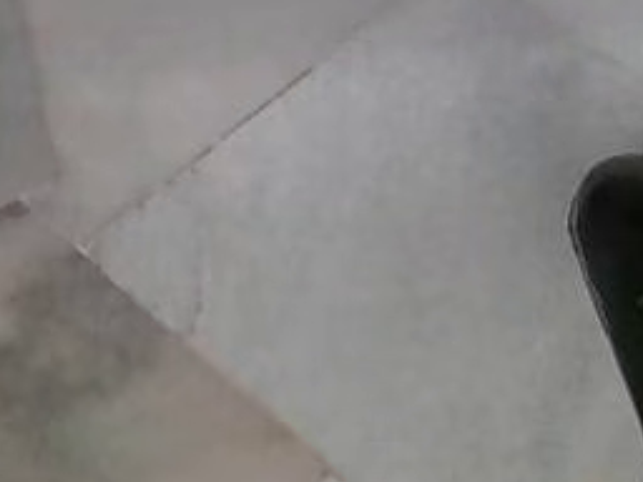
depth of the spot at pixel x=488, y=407 0.666 m
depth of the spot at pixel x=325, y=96 0.658 m
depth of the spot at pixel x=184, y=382 0.707 m
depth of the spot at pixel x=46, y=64 0.696 m
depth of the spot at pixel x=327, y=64 0.655 m
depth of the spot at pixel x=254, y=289 0.687 m
